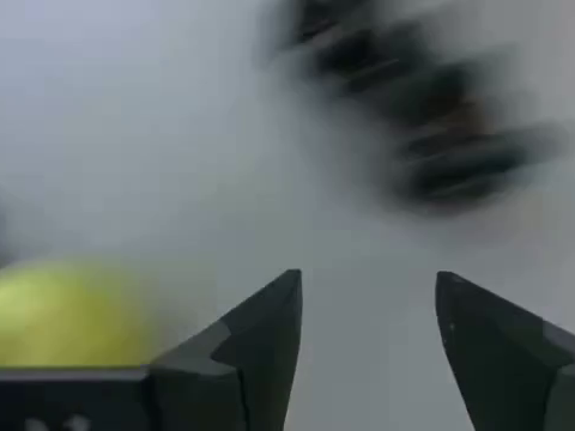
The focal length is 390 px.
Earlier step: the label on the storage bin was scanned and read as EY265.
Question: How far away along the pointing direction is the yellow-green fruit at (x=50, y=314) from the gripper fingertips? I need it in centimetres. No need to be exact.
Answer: 5 cm

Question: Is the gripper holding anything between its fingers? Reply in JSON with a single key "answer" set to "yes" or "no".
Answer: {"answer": "no"}

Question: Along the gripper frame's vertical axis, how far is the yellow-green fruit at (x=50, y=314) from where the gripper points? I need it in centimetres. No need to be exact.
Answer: 4 cm down

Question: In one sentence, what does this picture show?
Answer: A blurry close-up of a pale surface with a yellow object at the left and some dark shapes at the upper right, seen past two dark gripper fingers.

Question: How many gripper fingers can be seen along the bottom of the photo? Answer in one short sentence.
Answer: There are two gripper fingers.

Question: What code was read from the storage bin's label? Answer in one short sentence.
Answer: The label's code was EY265.

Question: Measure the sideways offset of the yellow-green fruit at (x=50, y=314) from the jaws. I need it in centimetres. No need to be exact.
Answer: 14 cm left

